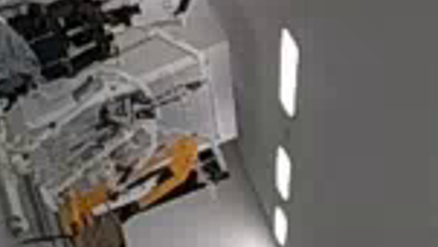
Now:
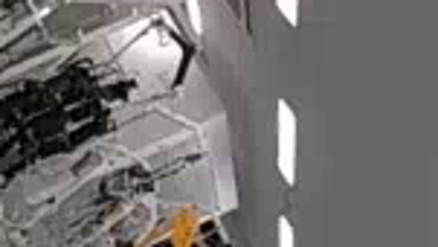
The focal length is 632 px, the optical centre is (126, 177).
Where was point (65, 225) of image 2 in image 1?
[65, 149]
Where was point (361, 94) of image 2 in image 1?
[364, 26]
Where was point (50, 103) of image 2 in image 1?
[53, 27]
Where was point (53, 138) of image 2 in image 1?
[56, 62]
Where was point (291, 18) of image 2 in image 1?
out of view
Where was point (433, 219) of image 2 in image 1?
[427, 153]
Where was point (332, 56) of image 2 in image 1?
out of view
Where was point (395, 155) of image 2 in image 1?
[395, 88]
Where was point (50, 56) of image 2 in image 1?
out of view
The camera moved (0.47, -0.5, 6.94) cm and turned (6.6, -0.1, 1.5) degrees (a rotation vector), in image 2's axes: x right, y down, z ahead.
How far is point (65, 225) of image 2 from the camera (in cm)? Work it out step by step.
In image 1: (65, 149)
Lens distortion: small
Without the rotation = (65, 149) rotated by (-6.6, 0.1, -1.5) degrees = (66, 223)
Disparity in y = 223 − 225 = -2 px, too small to triangulate
Depth ≈ 555.5 cm
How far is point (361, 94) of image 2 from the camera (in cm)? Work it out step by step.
In image 1: (364, 26)
Lens distortion: small
Without the rotation = (364, 26) rotated by (-6.6, 0.1, -1.5) degrees = (357, 95)
Disparity in x = 357 − 361 = -4 px, too small to triangulate
Depth ≈ 406.6 cm
